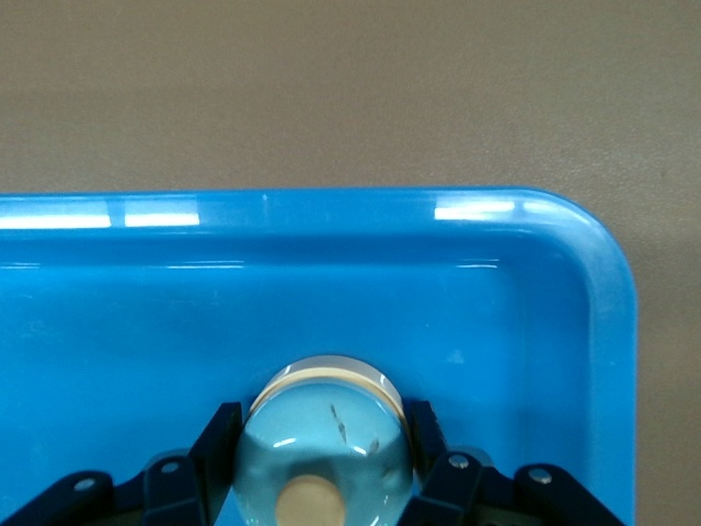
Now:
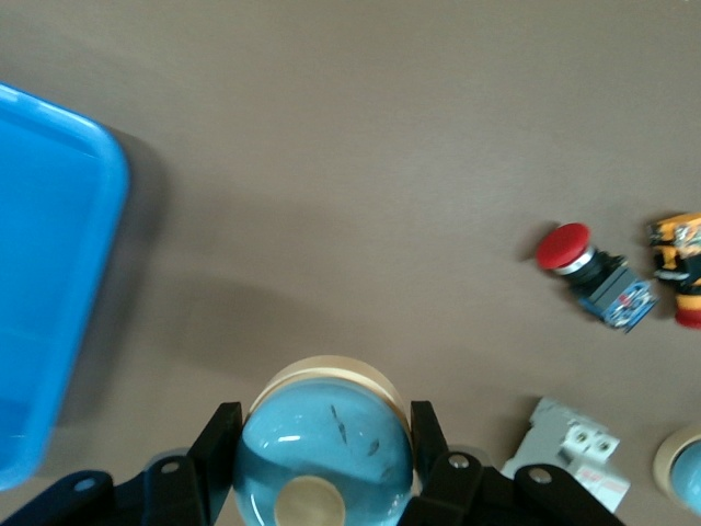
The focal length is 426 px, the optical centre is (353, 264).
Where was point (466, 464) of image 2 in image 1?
on the gripper
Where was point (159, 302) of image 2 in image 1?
[677, 483]
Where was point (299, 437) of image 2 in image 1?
moved
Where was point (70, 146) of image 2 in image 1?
[446, 262]
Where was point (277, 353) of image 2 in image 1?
out of view
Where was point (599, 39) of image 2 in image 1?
out of view
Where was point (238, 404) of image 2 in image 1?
on the gripper
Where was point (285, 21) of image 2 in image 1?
out of view
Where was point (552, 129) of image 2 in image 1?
out of view
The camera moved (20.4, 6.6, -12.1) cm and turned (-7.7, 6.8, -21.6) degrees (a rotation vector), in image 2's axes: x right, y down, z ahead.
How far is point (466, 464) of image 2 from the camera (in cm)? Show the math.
Same point in image 1: it moves with the camera, so can't triangulate
Depth ≈ 11.0 cm
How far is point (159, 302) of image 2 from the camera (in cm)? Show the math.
Same point in image 1: (677, 483)
Lens distortion: small
With the camera's turn undone = (677, 483) rotated by (7.7, -6.8, 21.6) degrees = (509, 484)
Shift in x = 509 − 159 = 350 px
Pixels from centre = 509 − 353 = 156 px
Depth = (focal length × move right − pixels from centre × move ahead) ÷ shift = (426 × 20.4 − 156 × (-12.1)) ÷ 350 = (8690.4 − (-1887.6)) ÷ 350 = 10578 ÷ 350 = 30.2 cm
